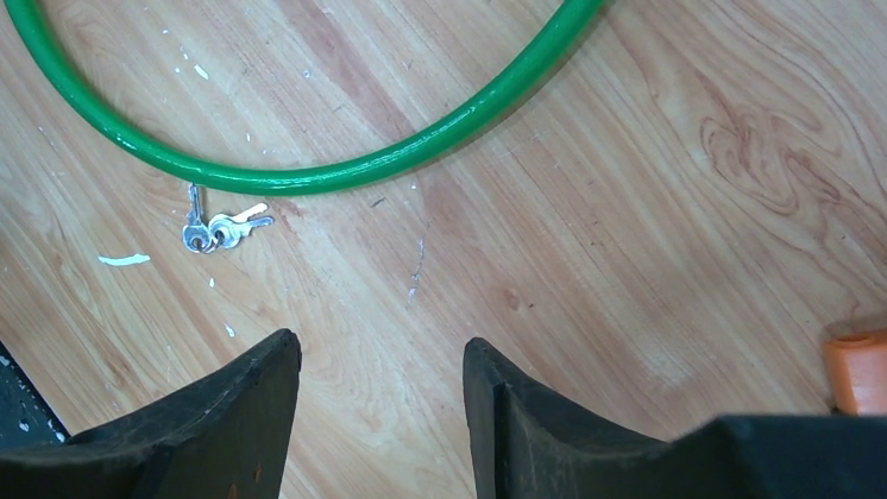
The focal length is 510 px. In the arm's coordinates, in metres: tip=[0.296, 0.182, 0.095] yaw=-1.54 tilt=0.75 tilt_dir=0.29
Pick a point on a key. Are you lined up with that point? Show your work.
Key: pixel (195, 234)
Where the gripper would land if lowered vertically: (430, 295)
Error right in the image ≈ -0.117 m
Error up in the image ≈ 0.027 m
Image right, in the arm's axes = (cos(yaw), sin(yaw)) = (cos(-1.54), sin(-1.54)) = (0.031, -1.000)
Image up, in the arm's axes = (-sin(yaw), cos(yaw)) = (1.000, 0.031)
Move = error right * image right + error up * image up = -0.117 * (0.031, -1.000) + 0.027 * (1.000, 0.031) = (0.023, 0.118) m
New position = tip + move = (0.296, 0.182) + (0.023, 0.118) = (0.319, 0.300) m
Distance to move = sqrt(0.023^2 + 0.118^2) = 0.120 m
Lined up (within 0.02 m)? 0.120 >= 0.02, so no
